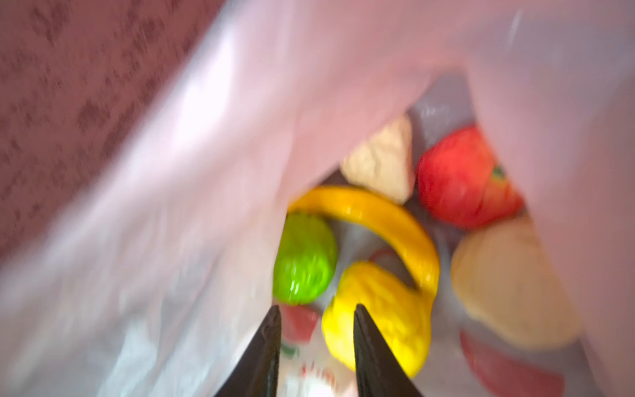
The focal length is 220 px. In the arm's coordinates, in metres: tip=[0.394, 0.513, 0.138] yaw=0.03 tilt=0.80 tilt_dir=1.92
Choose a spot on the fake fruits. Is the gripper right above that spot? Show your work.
Fake fruits: at (378, 212)
Going straight down, the gripper lands at: (339, 297)
Offset right in the picture ≈ 0.030 m
Offset up in the picture ≈ 0.057 m
Picture right, in the arm's axes = (cos(yaw), sin(yaw)) = (cos(0.03), sin(0.03)) = (1.000, 0.030)
Picture up, in the arm's axes = (-sin(yaw), cos(yaw)) = (-0.030, 1.000)
Move = offset right * picture right + offset up * picture up = 0.030 * (1.000, 0.030) + 0.057 * (-0.030, 1.000) = (0.028, 0.058) m
Target = tip + move = (0.394, 0.513) + (0.028, 0.058) = (0.422, 0.571) m
Distance to move = sqrt(0.028^2 + 0.058^2) = 0.064 m
Lined up (within 0.02 m)? 0.064 >= 0.02, so no
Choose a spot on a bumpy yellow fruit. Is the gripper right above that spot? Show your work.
Bumpy yellow fruit: at (384, 319)
Going straight down, the gripper lands at: (339, 297)
Offset right in the picture ≈ 0.029 m
Offset up in the picture ≈ -0.010 m
Picture right, in the arm's axes = (cos(yaw), sin(yaw)) = (cos(0.03), sin(0.03)) = (1.000, 0.030)
Picture up, in the arm's axes = (-sin(yaw), cos(yaw)) = (-0.030, 1.000)
Move = offset right * picture right + offset up * picture up = 0.029 * (1.000, 0.030) + (-0.010) * (-0.030, 1.000) = (0.029, -0.009) m
Target = tip + move = (0.394, 0.513) + (0.029, -0.009) = (0.423, 0.504) m
Distance to move = sqrt(0.029^2 + (-0.009)^2) = 0.030 m
Lined up (within 0.02 m)? 0.030 >= 0.02, so no
